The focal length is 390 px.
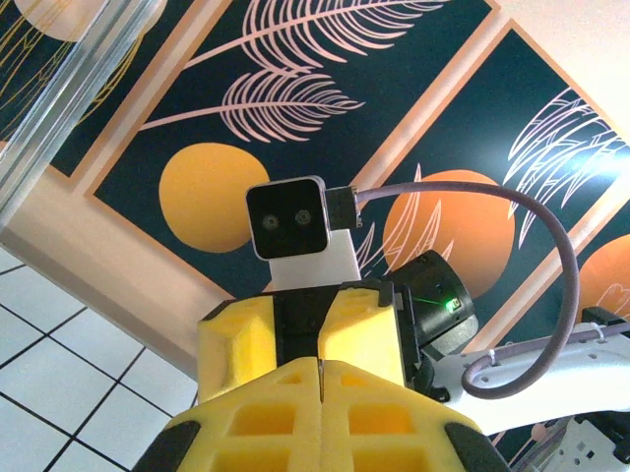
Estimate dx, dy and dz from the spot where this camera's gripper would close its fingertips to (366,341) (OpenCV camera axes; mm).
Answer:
(17, 1, 39)

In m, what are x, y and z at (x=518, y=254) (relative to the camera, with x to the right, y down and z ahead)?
(0.355, 0.028, 0.670)

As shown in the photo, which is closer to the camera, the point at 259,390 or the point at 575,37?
the point at 259,390

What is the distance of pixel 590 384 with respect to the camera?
0.299 m

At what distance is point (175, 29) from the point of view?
22.50 inches

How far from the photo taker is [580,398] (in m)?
0.302

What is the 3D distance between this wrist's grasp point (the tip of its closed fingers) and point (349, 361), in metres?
0.036

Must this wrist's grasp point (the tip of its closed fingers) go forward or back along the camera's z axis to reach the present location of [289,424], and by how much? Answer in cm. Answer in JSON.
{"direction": "back", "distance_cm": 2.3}

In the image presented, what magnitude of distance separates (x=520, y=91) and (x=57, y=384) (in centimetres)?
74.9

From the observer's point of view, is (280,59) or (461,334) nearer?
(461,334)

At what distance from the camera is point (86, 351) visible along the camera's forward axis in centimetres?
48.3

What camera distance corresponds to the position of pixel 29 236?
0.617 metres

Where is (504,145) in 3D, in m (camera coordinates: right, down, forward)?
(0.312, -0.152, 0.631)

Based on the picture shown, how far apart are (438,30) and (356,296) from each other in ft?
1.877

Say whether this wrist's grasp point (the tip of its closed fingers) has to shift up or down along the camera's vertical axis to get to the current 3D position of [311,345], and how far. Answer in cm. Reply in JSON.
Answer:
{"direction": "down", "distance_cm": 2.2}

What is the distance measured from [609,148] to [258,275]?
0.622 metres

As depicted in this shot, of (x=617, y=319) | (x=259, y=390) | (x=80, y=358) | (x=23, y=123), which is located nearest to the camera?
(x=259, y=390)

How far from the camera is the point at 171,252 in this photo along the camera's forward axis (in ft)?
2.090

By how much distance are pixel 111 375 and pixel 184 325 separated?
184 millimetres

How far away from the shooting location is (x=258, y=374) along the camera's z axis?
0.150 meters

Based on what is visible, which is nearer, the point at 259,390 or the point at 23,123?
the point at 259,390

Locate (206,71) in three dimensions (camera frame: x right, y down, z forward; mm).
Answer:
(-162, -253, 586)

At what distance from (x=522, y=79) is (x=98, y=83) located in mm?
651

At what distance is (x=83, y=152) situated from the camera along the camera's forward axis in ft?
1.963

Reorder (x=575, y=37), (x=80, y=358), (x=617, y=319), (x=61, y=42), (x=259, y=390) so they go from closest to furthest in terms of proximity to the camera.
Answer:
(x=259, y=390) < (x=617, y=319) < (x=80, y=358) < (x=61, y=42) < (x=575, y=37)

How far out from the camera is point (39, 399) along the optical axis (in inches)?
15.29

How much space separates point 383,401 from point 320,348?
54mm
